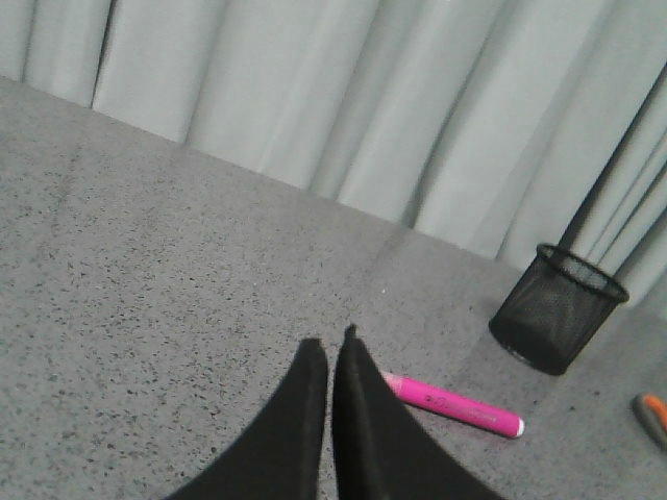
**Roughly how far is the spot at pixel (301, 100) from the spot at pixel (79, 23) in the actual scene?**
It's about 239 mm.

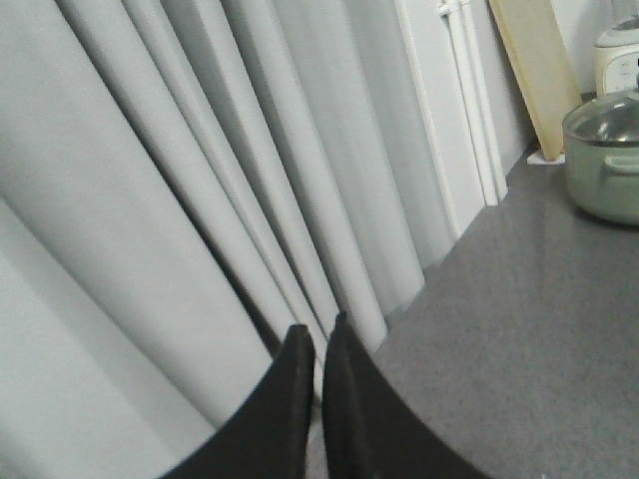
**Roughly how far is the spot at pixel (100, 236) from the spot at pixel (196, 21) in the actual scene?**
It's about 202 mm.

